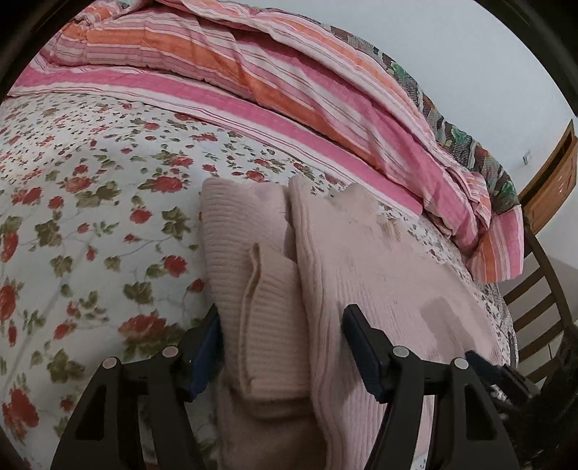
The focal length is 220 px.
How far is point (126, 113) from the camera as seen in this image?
17.3cm

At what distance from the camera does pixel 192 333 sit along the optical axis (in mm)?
82

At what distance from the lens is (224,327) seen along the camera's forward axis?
0.091 metres

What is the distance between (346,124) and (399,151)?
0.404 feet

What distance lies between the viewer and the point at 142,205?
0.402 ft

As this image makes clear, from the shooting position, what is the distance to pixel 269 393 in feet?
0.241

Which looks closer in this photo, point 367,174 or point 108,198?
point 108,198

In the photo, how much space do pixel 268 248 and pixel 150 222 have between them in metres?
0.077

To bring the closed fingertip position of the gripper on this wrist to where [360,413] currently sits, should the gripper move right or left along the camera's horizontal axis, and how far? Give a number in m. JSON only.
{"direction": "right", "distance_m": 0.035}

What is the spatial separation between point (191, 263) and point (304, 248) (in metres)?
0.064

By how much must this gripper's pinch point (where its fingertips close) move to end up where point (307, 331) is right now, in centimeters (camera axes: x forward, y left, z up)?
(-3.4, -1.0, -0.1)

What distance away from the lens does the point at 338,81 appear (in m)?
0.282

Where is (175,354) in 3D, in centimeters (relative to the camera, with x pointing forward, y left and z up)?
(6.8, 4.1, -3.8)

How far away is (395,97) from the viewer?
30.5cm

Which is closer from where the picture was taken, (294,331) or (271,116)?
(294,331)

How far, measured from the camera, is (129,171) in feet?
0.433

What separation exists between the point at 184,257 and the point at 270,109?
32.2 cm

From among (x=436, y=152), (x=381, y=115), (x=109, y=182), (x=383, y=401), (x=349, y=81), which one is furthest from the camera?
(x=436, y=152)

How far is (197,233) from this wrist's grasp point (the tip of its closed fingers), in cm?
7.2

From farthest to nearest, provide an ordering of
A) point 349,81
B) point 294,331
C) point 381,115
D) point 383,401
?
point 381,115 > point 349,81 > point 294,331 > point 383,401

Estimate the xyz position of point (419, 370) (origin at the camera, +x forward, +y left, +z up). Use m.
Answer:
(0.060, -0.047, -0.042)

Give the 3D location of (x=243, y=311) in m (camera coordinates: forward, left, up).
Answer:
(0.089, 0.018, -0.025)

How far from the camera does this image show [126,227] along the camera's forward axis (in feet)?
0.352

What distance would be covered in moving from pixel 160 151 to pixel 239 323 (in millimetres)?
172

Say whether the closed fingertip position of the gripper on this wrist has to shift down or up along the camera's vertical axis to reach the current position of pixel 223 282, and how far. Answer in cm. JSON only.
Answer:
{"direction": "up", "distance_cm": 2.1}

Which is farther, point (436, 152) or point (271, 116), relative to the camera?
point (436, 152)

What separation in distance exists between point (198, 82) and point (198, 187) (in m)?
0.278
